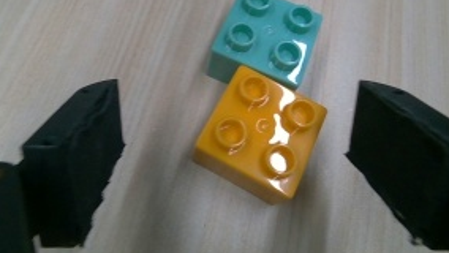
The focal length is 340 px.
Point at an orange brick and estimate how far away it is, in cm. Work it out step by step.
Location: (256, 139)
Edges: (213, 112), (307, 160)
Size in pixels = √((307 - 213)² + (160 - 112)²) = 106 px
True size ≈ 3.2 cm
Depth = focal length · true size / size in pixels = 340 · 3.2 / 106 = 10.3 cm
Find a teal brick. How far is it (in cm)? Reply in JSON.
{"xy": [269, 33], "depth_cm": 12.0}
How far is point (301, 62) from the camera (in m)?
0.116
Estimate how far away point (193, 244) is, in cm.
10.8
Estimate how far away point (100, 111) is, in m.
0.079
